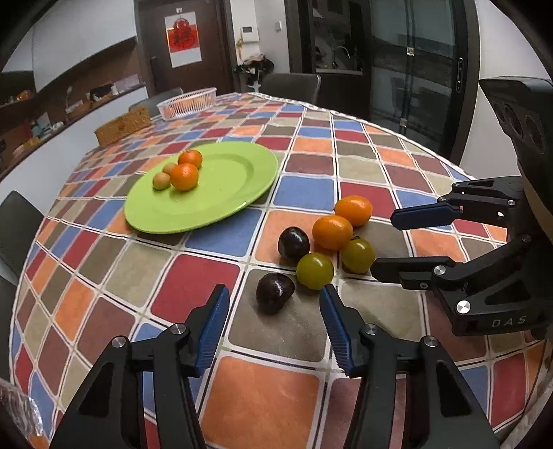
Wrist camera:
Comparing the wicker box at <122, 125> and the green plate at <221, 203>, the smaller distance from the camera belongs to the green plate.
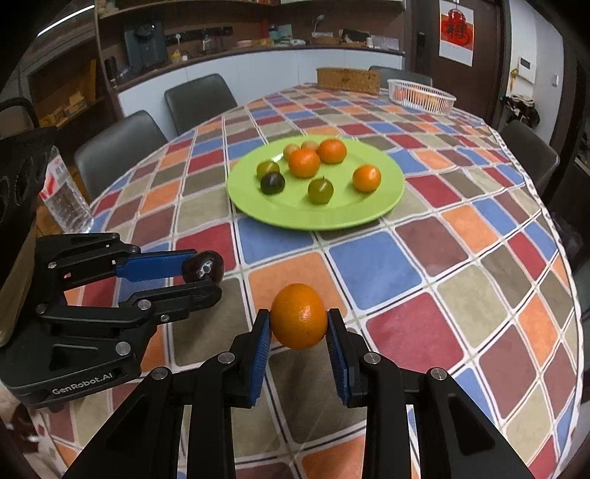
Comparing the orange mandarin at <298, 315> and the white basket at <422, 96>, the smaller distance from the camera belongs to the orange mandarin.
